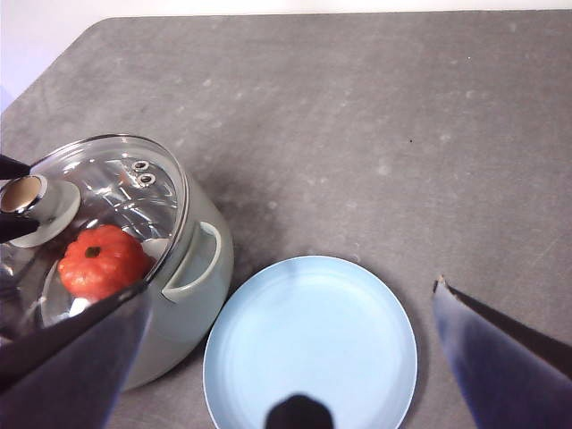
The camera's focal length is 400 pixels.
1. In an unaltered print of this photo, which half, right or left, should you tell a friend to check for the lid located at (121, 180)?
left
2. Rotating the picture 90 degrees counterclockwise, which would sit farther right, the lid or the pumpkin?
the pumpkin
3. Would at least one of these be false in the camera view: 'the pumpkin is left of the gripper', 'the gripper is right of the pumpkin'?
no
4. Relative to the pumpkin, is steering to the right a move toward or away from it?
away from
